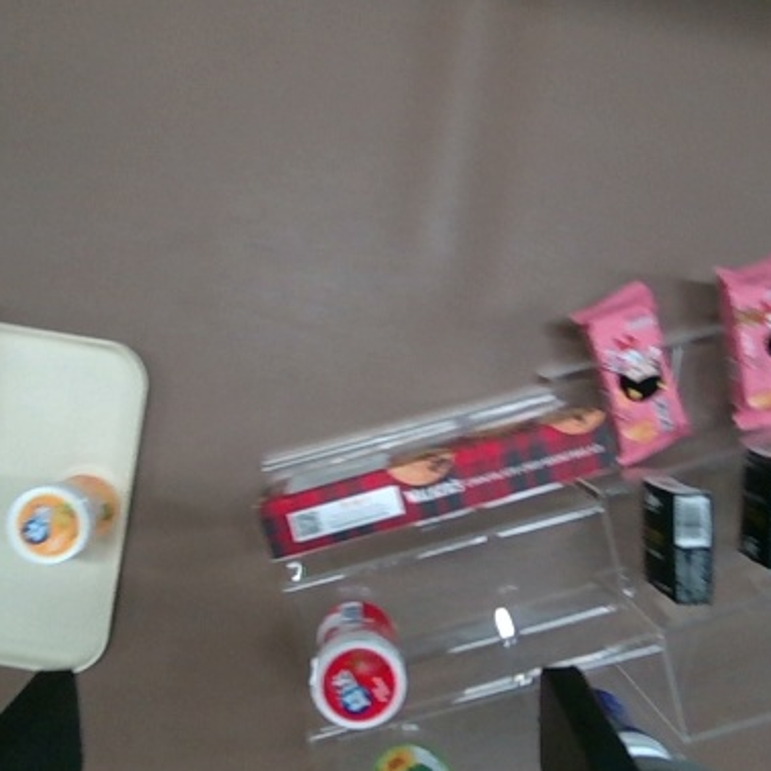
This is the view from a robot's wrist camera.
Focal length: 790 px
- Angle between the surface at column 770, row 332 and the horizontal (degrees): 2
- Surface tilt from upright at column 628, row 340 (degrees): 88
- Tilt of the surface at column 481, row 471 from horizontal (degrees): 3
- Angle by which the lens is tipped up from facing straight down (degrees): 3
